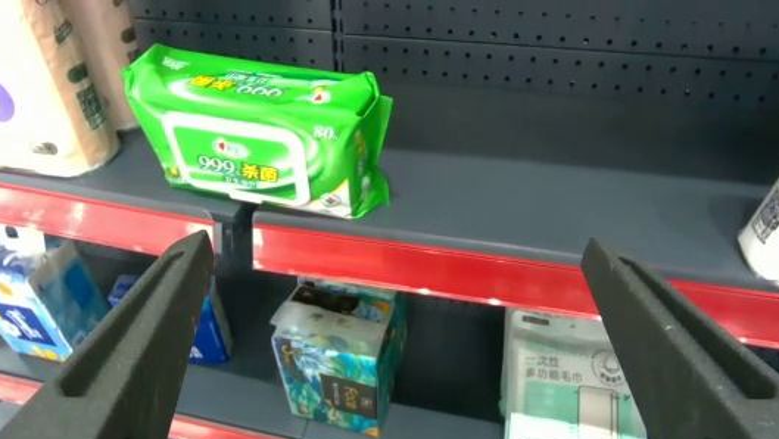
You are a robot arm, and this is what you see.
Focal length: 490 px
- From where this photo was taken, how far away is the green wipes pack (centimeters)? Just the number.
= 34.7
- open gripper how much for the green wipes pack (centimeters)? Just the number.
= 10.8
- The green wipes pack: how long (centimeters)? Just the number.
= 19.2
